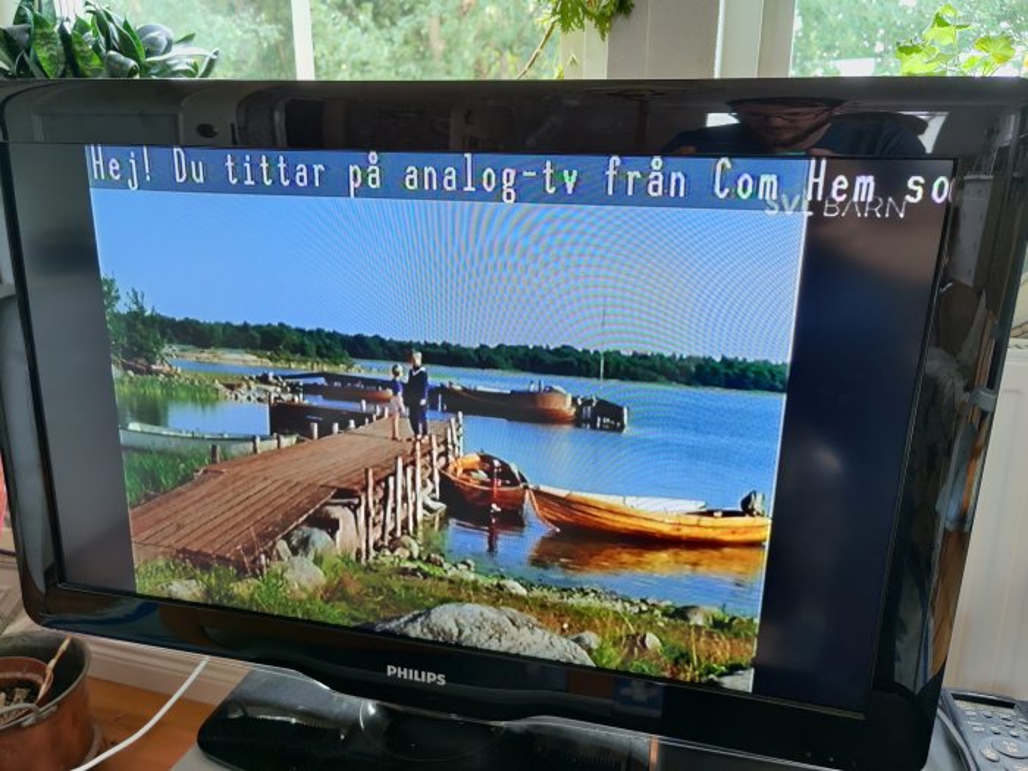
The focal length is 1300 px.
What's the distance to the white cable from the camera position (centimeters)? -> About 122.1 centimetres.
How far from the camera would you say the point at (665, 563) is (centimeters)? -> Somewhere near 96.3 centimetres.
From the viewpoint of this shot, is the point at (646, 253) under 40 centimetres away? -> No
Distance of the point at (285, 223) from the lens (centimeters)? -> Somewhere near 96.8 centimetres.
